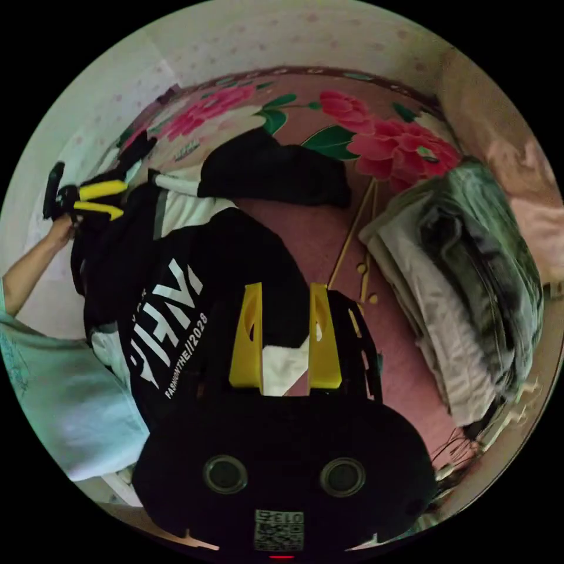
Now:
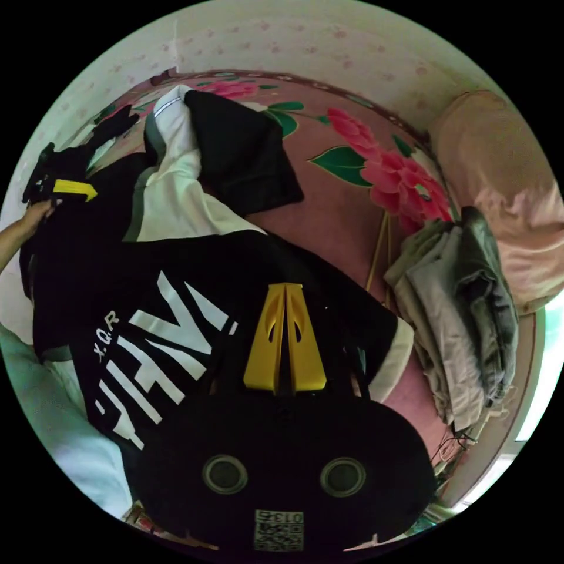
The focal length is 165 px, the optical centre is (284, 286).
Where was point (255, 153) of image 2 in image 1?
[242, 156]
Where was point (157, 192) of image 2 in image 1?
[180, 199]
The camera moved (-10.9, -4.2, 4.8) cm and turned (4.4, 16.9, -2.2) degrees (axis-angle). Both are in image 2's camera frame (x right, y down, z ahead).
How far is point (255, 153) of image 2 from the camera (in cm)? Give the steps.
Same point in image 1: (242, 156)
Lens distortion: too large to triangulate
Depth by eye ≈ 21.0 cm
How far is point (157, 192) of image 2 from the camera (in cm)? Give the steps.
Same point in image 1: (180, 199)
Lens distortion: too large to triangulate
Depth by eye ≈ 18.8 cm
